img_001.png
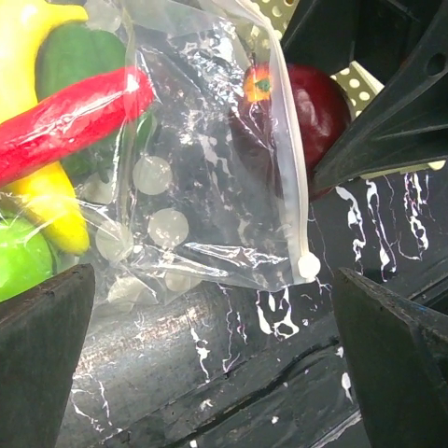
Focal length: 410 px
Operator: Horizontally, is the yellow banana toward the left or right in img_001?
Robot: left
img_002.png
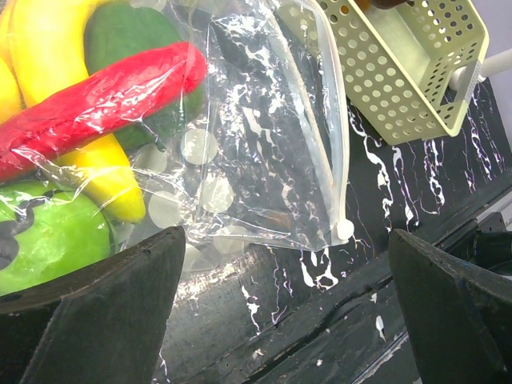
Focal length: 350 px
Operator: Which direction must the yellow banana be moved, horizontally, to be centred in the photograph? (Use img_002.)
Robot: right
